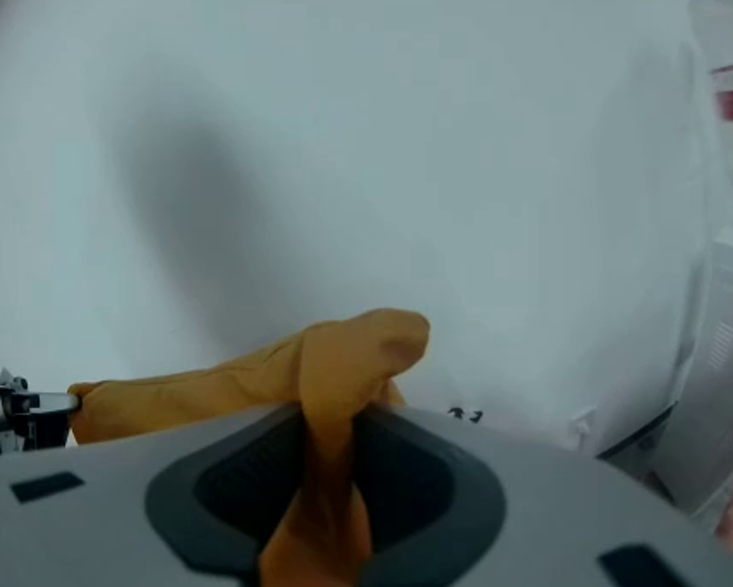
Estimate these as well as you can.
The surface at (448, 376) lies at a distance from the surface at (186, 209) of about 59.0 cm.
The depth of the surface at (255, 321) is 46.0 cm.
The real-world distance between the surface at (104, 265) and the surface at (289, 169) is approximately 48.9 cm.
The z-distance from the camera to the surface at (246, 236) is 40.2 cm.
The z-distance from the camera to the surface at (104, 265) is 40.7 cm.
